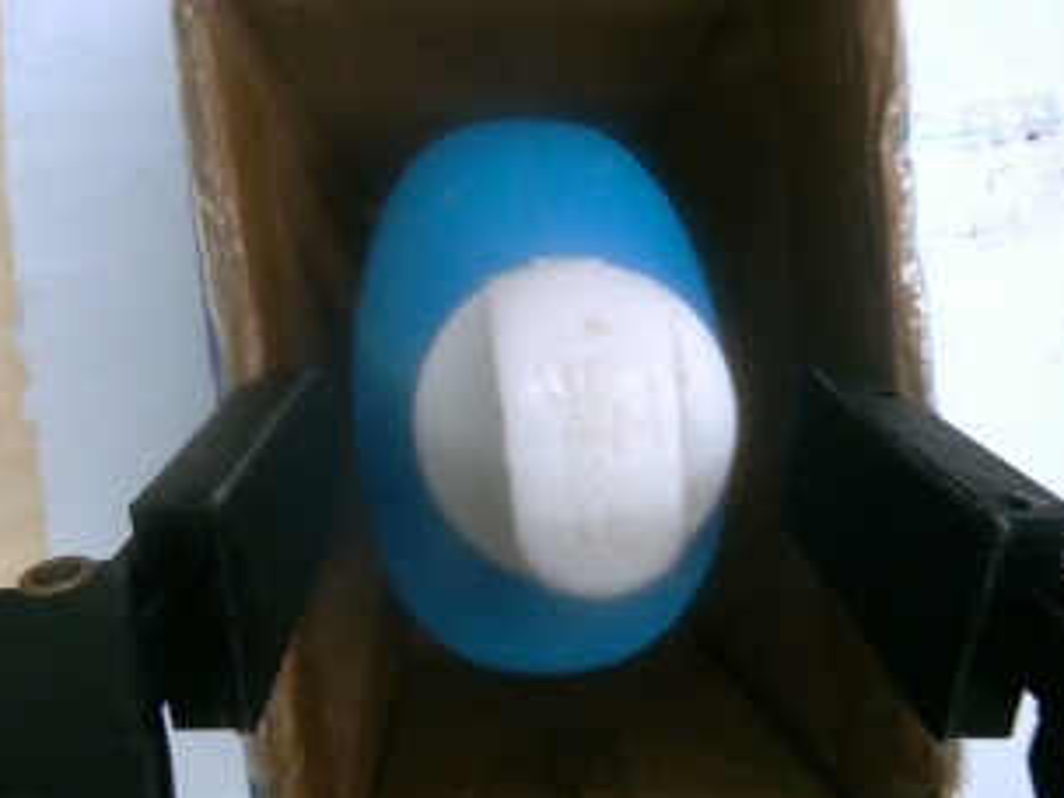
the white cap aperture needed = 30 mm.
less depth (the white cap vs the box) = The white cap.
